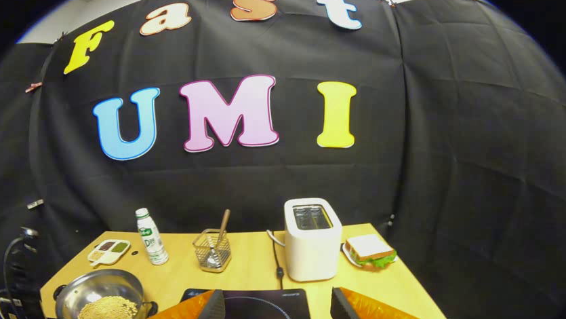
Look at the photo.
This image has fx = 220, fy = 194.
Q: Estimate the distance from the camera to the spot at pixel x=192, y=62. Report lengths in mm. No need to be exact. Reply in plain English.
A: Approximately 776 mm.
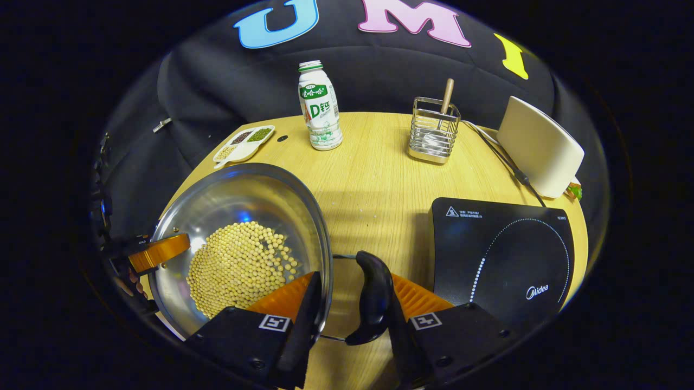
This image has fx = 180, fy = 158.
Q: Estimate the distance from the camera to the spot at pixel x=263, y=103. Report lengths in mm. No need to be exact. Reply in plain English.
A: Approximately 495 mm.
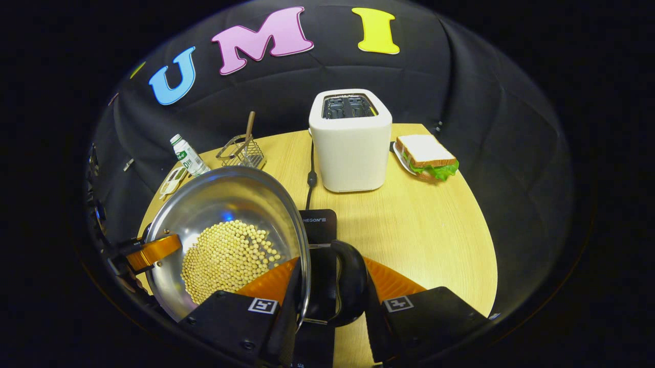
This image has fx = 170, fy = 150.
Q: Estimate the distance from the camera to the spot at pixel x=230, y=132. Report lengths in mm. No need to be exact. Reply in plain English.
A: Approximately 641 mm.
